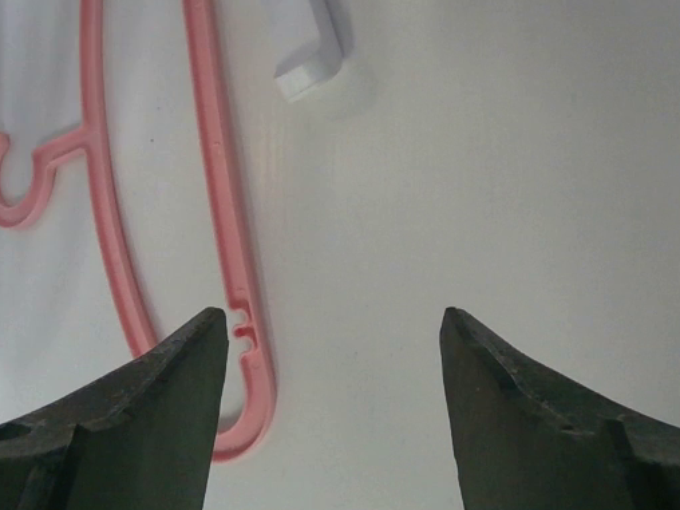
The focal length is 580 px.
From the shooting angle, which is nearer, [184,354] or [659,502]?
[659,502]

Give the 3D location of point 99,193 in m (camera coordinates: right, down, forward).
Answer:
(-0.150, -0.038, 0.359)

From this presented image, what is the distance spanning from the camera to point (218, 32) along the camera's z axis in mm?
326

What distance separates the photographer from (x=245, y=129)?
1.029 ft

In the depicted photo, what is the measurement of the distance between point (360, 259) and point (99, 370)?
18.9 centimetres

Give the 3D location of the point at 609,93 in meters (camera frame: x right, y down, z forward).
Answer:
(0.109, -0.066, 0.232)

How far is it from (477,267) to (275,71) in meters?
0.137

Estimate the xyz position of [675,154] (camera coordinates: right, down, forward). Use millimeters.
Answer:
(129, -39, 220)

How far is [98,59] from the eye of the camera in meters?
0.371

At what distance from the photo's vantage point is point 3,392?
0.396m

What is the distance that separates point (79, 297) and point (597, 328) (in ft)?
0.990

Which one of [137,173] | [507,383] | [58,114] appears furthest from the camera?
[58,114]

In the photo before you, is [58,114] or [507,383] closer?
[507,383]

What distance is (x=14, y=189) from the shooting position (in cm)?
40.5

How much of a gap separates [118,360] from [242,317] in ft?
0.324

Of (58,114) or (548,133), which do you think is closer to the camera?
(548,133)

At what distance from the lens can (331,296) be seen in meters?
0.284

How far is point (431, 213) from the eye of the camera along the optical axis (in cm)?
26.4

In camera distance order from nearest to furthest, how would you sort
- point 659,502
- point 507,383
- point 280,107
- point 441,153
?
point 659,502
point 507,383
point 441,153
point 280,107

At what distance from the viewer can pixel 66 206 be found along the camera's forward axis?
0.377 m

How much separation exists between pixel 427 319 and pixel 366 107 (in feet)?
0.349

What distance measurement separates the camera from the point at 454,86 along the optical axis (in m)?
0.262

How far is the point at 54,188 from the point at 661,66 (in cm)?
35.6
